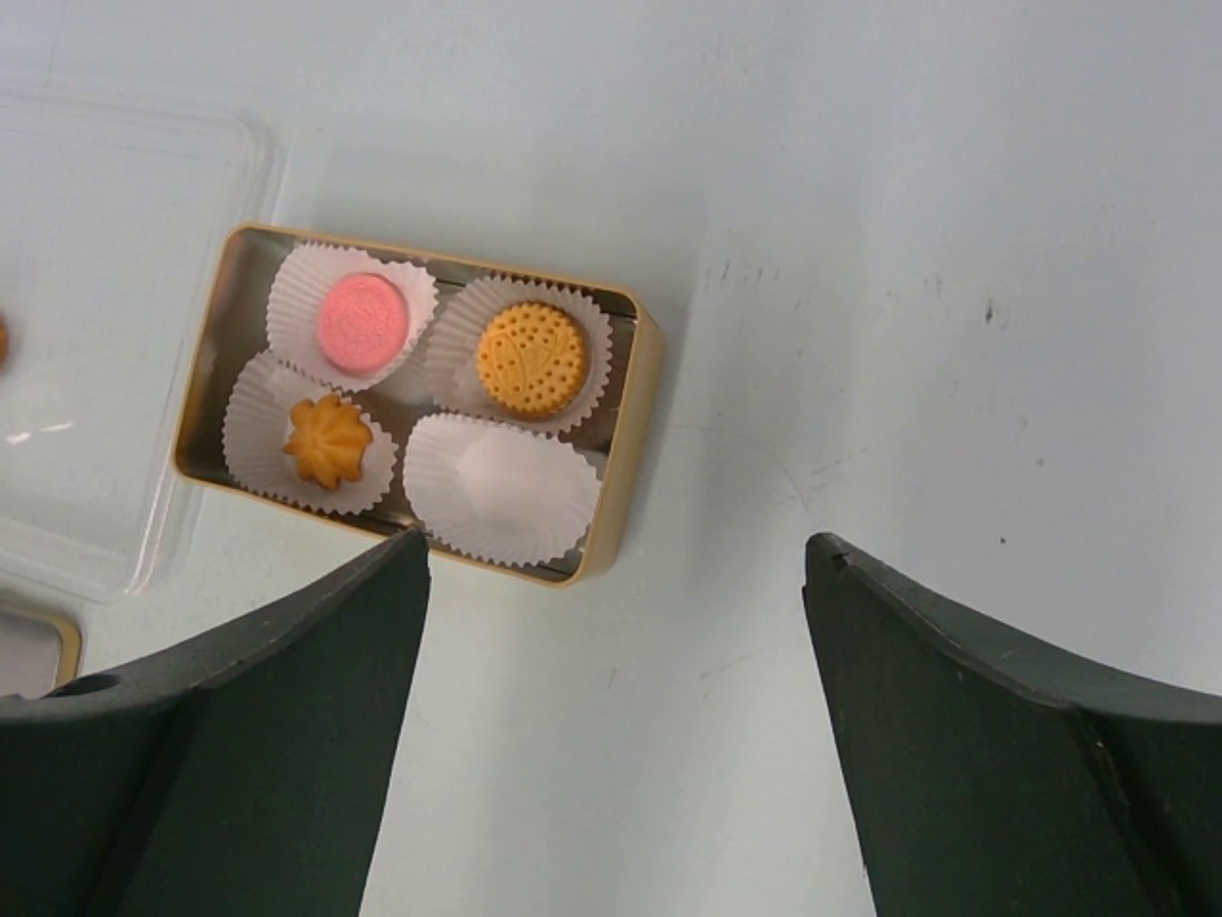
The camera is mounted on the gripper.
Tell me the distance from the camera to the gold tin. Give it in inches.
11.7 inches
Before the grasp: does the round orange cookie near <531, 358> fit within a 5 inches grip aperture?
yes
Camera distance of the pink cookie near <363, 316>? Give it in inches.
13.4 inches
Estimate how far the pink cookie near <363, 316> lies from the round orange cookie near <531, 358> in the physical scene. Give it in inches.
3.4 inches
